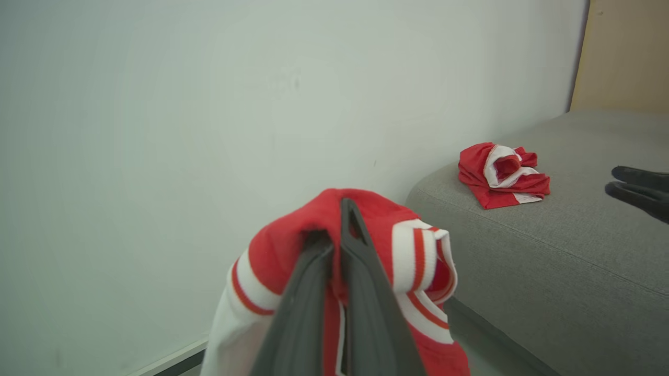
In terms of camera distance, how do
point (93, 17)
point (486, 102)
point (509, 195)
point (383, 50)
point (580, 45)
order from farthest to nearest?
point (580, 45)
point (486, 102)
point (383, 50)
point (509, 195)
point (93, 17)

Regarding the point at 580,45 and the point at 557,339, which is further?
the point at 580,45

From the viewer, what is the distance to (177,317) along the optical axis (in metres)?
0.559

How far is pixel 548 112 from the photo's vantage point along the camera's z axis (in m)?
1.143

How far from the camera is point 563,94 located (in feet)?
3.833

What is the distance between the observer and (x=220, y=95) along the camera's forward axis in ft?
1.541

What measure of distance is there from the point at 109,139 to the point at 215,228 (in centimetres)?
24.6

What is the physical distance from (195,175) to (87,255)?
23.8 cm

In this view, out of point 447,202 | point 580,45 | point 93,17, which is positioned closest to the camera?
point 93,17

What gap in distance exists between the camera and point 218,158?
0.503 metres

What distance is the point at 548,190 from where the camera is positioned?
0.470m

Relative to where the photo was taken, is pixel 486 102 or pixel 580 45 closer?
pixel 486 102

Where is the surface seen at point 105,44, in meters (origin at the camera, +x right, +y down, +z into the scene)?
(-0.358, -0.240, 0.364)

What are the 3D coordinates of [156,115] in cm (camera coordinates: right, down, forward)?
(-31.5, -14.7, 42.8)

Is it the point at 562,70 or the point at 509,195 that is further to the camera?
the point at 562,70

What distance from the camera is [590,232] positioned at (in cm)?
38.7

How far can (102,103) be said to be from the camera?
1.264 ft

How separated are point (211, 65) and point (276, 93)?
12.9 centimetres

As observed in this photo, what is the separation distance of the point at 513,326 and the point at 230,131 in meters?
0.668

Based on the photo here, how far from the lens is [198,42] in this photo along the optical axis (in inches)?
16.77

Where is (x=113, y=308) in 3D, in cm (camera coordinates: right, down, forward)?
(-45.1, 22.3, 48.3)

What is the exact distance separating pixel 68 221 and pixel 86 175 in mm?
87

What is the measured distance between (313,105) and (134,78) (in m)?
0.330
